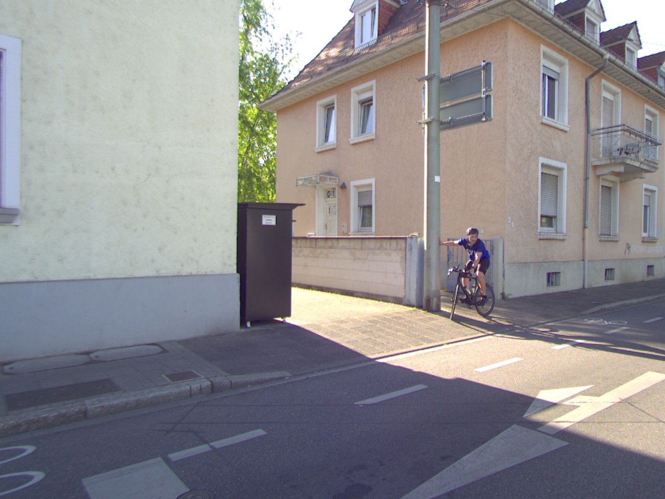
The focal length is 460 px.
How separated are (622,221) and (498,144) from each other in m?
7.95

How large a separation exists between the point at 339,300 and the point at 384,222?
18.4 ft

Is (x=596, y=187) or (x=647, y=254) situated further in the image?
(x=647, y=254)

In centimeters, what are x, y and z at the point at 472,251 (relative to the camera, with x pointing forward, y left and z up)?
(935, -288, -4)

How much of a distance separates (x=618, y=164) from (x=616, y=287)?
12.9 ft

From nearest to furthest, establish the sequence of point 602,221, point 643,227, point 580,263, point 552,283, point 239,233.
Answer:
point 239,233 → point 552,283 → point 580,263 → point 602,221 → point 643,227

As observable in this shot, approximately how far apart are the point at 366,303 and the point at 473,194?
4.95m

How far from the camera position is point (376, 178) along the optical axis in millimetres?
15813

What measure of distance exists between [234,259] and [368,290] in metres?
4.58

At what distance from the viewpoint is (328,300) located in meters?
10.5

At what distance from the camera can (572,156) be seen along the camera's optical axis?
14045 millimetres

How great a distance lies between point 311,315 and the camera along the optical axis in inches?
336

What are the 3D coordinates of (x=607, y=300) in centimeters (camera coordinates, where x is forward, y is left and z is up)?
(1144, -697, -125)

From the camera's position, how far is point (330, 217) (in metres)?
18.5

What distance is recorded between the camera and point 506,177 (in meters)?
11.9

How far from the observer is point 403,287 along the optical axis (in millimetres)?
10167

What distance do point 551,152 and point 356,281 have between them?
7.01 meters

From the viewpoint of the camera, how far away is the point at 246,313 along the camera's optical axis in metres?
7.51

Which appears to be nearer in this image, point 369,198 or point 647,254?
point 369,198

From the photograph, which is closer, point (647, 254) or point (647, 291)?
point (647, 291)

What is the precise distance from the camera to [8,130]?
5.51 metres

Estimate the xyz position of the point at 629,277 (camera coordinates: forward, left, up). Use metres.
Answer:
(17.10, -11.31, -1.03)

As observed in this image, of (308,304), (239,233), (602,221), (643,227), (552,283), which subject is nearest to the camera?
(239,233)
